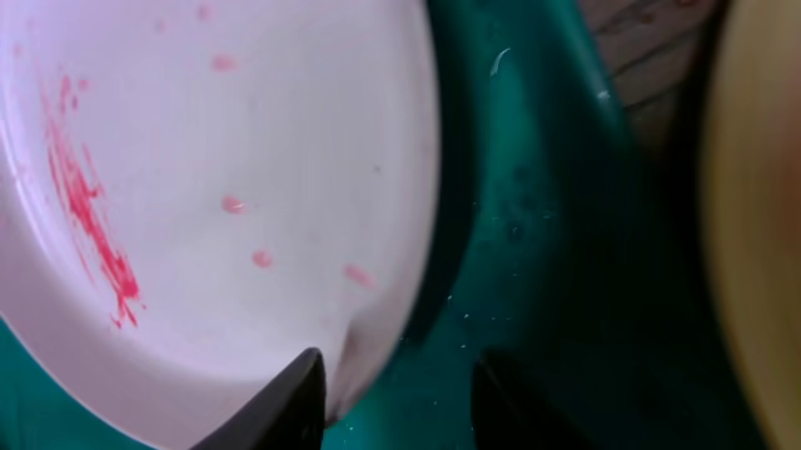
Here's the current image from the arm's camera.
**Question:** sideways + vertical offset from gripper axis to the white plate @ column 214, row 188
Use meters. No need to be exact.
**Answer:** Left by 0.05 metres, up by 0.03 metres

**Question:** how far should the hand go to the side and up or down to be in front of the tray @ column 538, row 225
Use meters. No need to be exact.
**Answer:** Right by 0.03 metres, up by 0.04 metres

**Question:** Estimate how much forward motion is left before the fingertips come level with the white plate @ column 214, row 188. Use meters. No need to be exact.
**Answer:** 0.03 metres

